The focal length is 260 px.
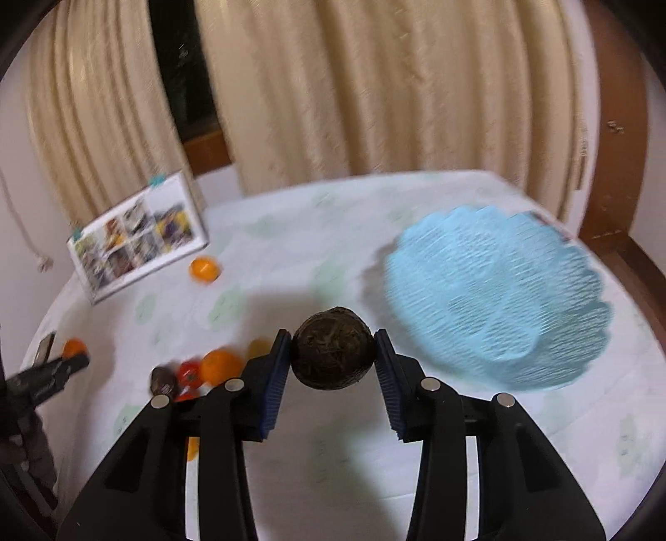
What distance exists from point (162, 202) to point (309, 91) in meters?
0.393

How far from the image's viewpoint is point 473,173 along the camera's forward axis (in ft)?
1.503

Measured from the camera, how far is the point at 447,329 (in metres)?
0.200

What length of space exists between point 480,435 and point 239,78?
744 mm

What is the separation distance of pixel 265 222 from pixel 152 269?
0.747 feet

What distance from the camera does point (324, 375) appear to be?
10.2 cm

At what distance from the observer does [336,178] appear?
2.397 ft

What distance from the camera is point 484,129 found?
56.2 cm

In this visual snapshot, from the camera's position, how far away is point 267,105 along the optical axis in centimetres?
55.1

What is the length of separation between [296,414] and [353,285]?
14.7 centimetres

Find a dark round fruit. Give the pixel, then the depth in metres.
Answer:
(331, 347), 0.104 metres

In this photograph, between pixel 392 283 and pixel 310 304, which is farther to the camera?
pixel 310 304

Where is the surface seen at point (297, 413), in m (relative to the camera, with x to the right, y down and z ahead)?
(-0.025, 0.108, 0.175)

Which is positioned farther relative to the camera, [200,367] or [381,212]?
[381,212]

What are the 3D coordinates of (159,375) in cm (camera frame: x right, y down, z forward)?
(-15.8, 9.5, 18.4)

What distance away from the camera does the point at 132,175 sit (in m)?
0.517

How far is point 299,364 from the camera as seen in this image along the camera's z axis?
107 mm

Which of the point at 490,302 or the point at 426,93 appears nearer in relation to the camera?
the point at 490,302
